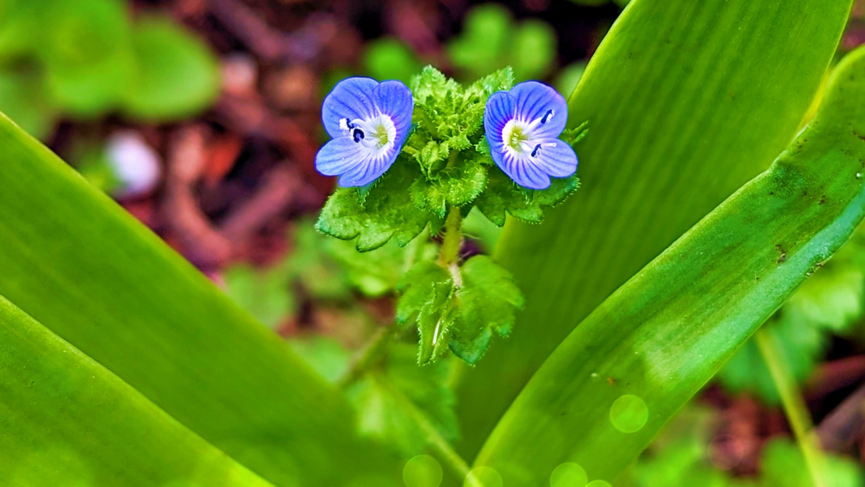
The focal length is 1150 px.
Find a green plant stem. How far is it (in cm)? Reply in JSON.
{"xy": [426, 428], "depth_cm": 11.4}
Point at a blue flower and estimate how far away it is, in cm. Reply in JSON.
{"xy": [363, 129], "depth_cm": 10.0}
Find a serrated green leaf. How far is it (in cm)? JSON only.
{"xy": [377, 212], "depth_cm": 10.0}
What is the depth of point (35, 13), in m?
0.167
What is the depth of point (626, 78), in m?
0.102
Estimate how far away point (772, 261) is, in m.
0.097
